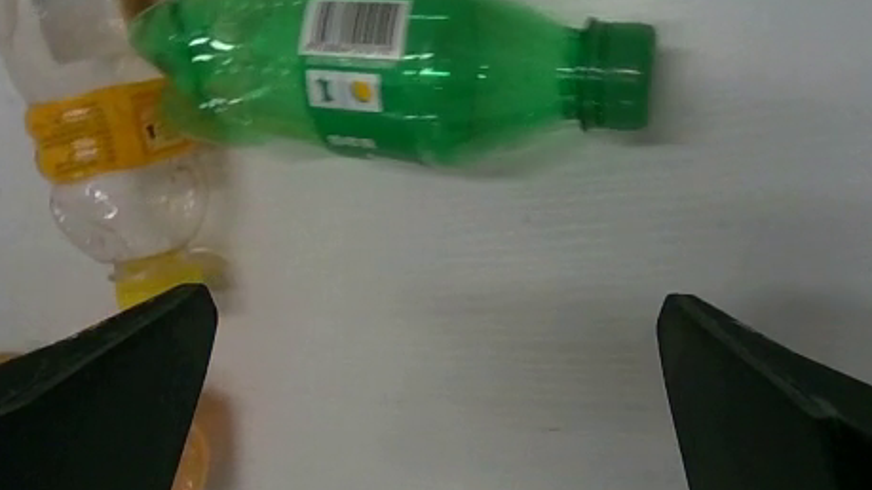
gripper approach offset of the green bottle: 79 millimeters.
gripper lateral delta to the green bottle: 10 millimeters to the left.
